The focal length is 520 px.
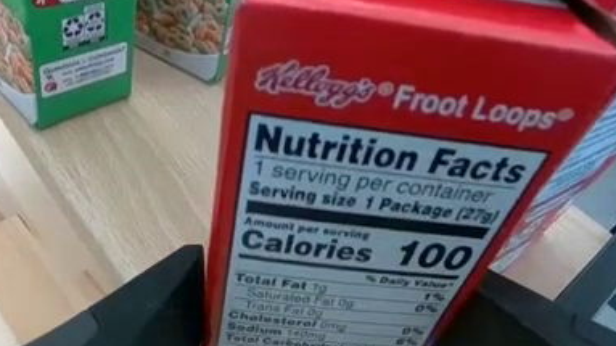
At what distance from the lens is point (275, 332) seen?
0.087 meters

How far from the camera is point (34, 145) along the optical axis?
0.614 ft

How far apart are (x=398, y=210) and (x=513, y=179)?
0.047 feet

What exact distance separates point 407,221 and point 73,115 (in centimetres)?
16.9

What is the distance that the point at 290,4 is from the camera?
50 millimetres

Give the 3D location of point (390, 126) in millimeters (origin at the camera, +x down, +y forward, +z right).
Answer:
(-5, 59, 9)

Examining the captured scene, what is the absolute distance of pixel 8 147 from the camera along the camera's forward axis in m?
0.372

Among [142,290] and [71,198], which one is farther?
[71,198]

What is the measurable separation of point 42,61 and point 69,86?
0.017 meters

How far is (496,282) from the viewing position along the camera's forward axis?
0.088 meters

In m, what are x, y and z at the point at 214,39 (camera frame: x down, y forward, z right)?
(-0.059, 0.228, -0.041)

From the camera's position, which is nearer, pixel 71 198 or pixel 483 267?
pixel 483 267

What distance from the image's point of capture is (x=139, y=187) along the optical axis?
0.613 ft

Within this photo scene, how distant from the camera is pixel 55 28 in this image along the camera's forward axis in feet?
0.554

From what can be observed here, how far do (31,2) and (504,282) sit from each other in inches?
6.09

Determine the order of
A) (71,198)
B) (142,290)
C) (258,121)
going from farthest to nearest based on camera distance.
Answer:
(71,198) → (142,290) → (258,121)

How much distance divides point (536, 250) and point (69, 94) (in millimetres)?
198

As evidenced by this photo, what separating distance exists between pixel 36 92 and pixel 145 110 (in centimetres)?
4.8

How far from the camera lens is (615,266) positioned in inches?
7.12

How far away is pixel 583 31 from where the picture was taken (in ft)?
0.185

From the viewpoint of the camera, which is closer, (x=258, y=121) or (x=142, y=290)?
(x=258, y=121)

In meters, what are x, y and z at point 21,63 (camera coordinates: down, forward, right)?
(-0.038, 0.174, -0.100)

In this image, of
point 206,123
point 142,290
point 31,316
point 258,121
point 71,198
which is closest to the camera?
point 258,121
